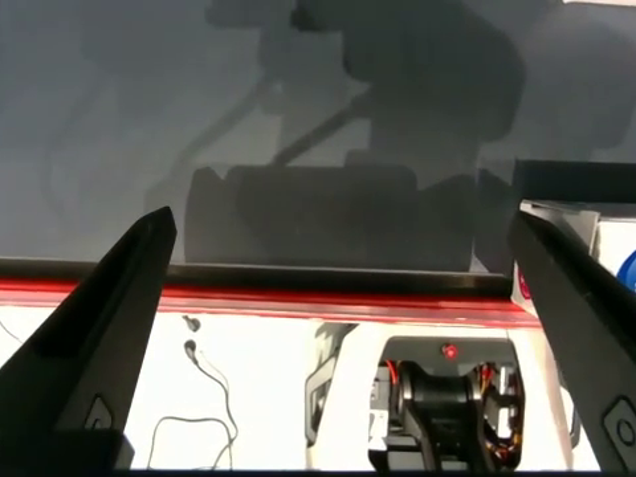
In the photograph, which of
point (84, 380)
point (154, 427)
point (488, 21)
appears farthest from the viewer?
point (154, 427)

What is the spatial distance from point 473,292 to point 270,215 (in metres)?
0.078

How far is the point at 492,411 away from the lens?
2.981 ft

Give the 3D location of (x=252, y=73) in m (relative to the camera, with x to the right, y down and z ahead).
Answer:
(-0.022, -0.056, 0.148)

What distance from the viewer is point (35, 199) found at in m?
0.154

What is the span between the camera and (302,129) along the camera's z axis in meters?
0.150

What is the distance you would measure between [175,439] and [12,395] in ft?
4.379

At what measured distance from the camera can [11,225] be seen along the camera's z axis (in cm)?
15.5

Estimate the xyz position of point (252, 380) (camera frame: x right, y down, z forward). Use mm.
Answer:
(-178, 387, 1167)

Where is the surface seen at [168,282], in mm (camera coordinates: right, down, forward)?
(-56, 17, 163)

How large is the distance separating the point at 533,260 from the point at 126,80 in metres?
0.142

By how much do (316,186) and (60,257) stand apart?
9.6 cm

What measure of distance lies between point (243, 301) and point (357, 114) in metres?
0.078

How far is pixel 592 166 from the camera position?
0.489 feet

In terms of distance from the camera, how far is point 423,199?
0.152 meters

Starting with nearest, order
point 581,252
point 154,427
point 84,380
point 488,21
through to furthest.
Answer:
point 84,380 → point 581,252 → point 488,21 → point 154,427

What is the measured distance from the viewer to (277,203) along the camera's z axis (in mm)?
152

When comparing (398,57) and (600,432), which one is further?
(398,57)

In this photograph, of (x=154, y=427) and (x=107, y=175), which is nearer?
(x=107, y=175)

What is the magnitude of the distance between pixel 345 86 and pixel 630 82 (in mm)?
94

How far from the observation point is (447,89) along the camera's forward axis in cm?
14.7

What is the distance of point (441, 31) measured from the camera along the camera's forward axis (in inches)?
5.69

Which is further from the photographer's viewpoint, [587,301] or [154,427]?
[154,427]
